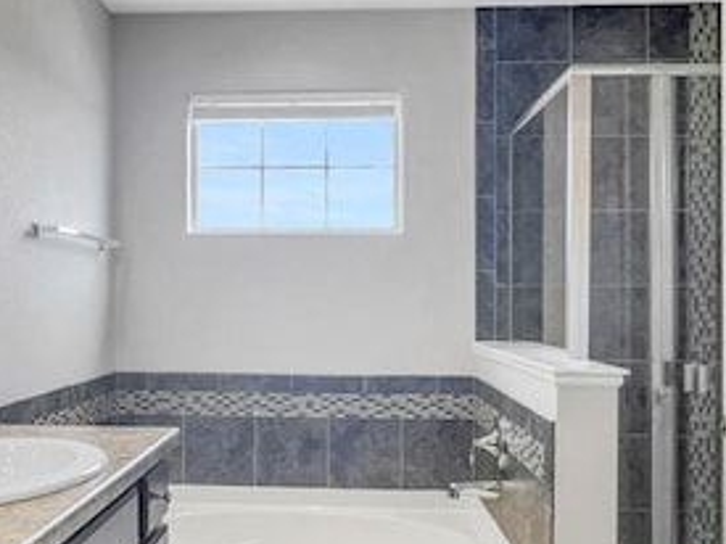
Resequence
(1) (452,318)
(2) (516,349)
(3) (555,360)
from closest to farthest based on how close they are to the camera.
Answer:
(3) (555,360) < (2) (516,349) < (1) (452,318)

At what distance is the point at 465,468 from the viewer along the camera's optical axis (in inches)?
121

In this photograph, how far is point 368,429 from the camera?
312 centimetres

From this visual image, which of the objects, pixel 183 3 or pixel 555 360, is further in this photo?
pixel 183 3

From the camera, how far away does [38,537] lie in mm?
953

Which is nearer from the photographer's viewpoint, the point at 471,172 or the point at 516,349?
the point at 516,349

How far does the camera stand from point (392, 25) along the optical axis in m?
3.30

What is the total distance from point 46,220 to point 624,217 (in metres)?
1.87

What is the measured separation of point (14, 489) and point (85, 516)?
0.11 metres

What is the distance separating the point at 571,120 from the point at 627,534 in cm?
135

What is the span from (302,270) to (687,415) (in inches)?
61.1

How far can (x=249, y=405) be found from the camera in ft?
10.3

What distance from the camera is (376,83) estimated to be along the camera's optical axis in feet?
10.8

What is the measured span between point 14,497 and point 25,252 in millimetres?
1379

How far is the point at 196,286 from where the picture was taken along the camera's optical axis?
3.20m

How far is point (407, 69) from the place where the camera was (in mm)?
3289

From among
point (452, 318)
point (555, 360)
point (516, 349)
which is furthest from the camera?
point (452, 318)

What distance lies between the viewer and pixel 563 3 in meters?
3.25

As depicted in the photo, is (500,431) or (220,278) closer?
(500,431)

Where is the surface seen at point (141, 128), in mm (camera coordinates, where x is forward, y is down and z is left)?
(3256, -580, 928)

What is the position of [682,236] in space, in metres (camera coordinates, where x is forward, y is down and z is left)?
(2.55, -0.10, -1.01)

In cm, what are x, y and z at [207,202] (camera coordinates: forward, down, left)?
(329, -28, 67)

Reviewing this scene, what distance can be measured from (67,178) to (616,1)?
2205mm
